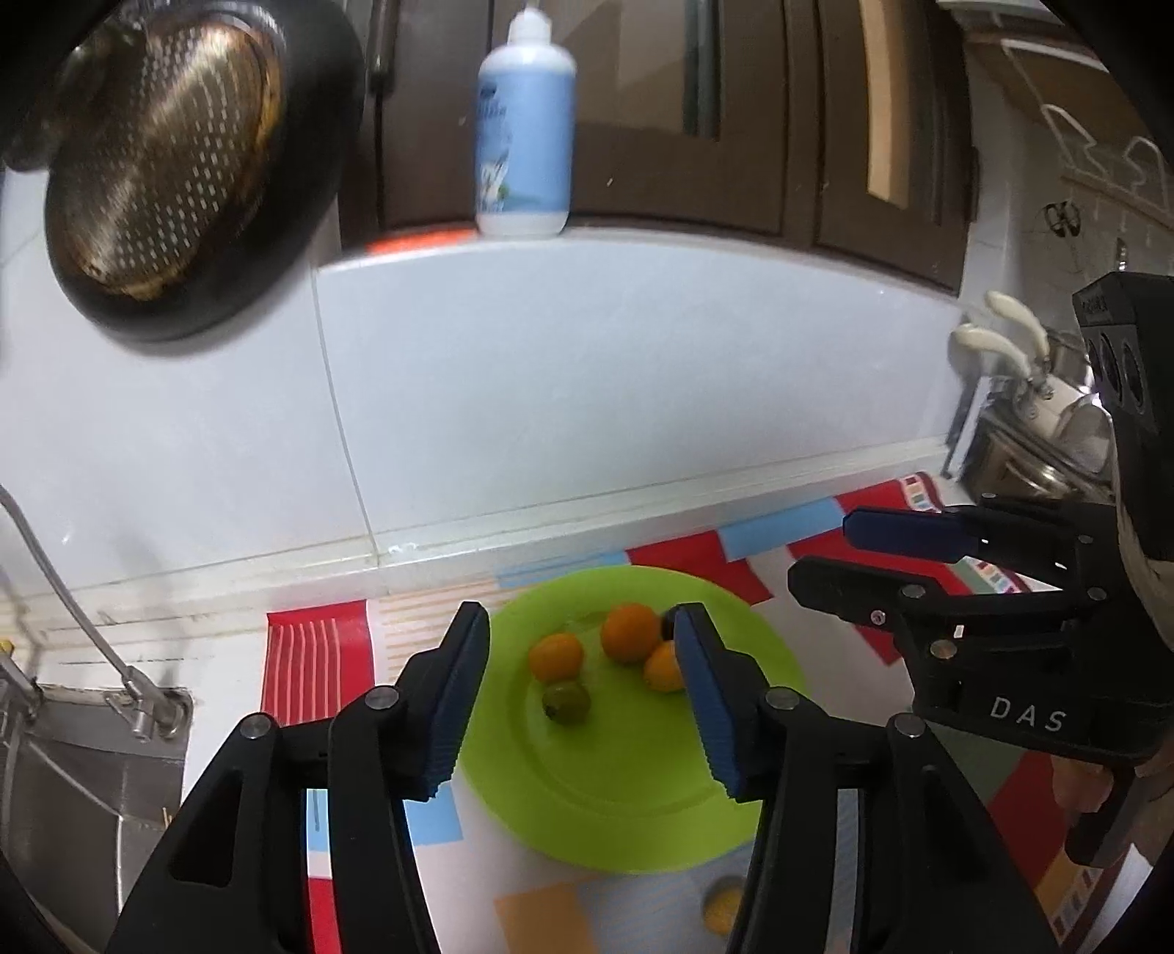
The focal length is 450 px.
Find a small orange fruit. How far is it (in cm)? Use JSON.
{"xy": [556, 657], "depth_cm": 25.9}
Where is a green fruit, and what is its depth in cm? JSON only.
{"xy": [564, 700], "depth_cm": 23.9}
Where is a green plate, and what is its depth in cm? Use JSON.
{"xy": [617, 789], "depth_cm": 21.0}
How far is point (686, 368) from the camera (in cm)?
30.5
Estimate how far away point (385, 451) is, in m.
0.268
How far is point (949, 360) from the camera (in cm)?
40.5
